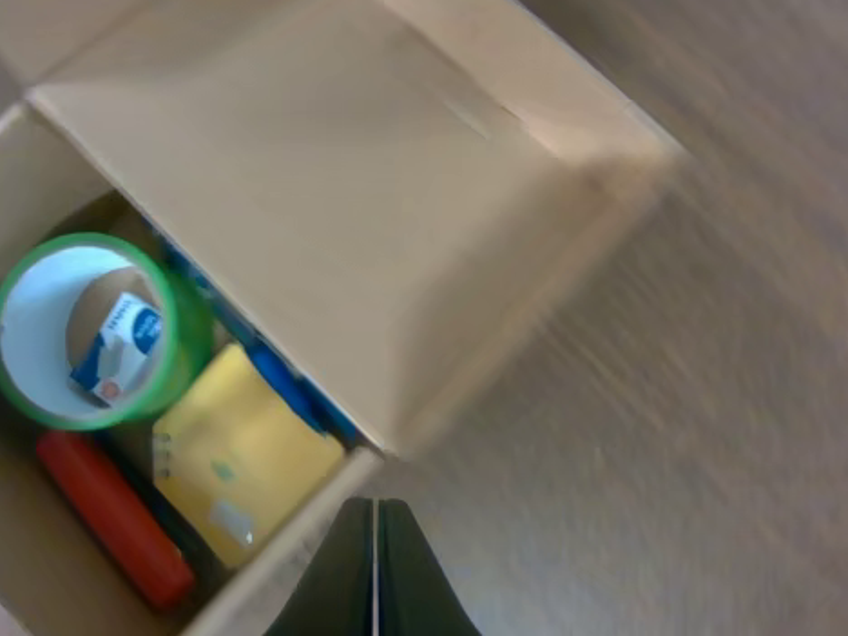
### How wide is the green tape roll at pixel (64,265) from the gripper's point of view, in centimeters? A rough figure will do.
9 centimeters

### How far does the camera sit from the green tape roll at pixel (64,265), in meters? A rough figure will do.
0.28 meters

